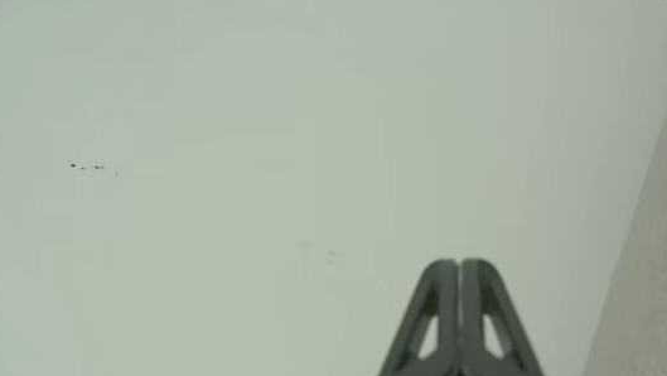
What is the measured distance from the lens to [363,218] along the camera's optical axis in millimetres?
653

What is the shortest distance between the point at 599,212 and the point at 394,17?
0.284 meters

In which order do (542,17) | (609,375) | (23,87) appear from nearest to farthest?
(609,375) → (542,17) → (23,87)

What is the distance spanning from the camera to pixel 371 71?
22.97 inches

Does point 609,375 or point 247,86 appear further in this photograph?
point 247,86

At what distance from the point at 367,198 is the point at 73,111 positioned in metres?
0.287

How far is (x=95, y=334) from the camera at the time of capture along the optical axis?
738 mm

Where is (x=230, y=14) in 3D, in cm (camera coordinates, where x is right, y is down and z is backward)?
(-8.7, -15.1, -58.4)

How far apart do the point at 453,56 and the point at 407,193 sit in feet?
0.480

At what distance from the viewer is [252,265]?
693 mm

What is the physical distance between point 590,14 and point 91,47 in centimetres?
44.7

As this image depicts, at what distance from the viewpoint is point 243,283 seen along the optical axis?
2.306ft

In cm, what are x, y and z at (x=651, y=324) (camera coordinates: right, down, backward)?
(17.6, 7.5, -31.6)

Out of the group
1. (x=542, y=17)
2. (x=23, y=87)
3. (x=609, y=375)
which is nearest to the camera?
(x=609, y=375)

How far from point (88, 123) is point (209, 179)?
120 millimetres

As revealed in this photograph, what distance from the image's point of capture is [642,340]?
0.331 m

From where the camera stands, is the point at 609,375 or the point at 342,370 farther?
the point at 342,370

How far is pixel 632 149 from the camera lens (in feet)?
1.871

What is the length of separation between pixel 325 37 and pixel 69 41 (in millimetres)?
230

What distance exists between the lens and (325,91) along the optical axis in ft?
1.962

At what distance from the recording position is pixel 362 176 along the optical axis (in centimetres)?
63.0

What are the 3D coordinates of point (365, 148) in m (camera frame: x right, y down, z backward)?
(0.032, -0.039, -0.618)
